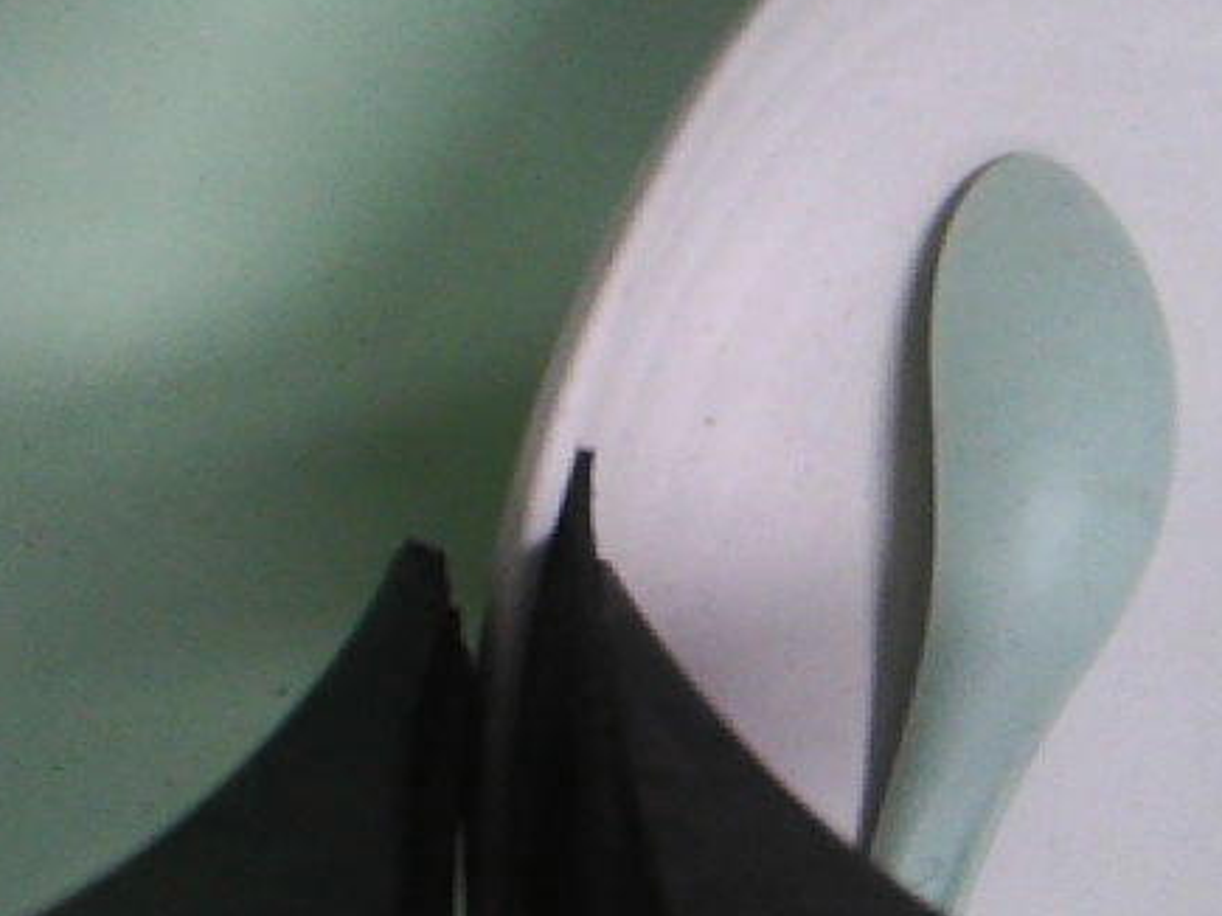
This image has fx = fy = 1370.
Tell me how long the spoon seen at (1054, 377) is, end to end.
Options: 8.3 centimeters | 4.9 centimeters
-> 8.3 centimeters
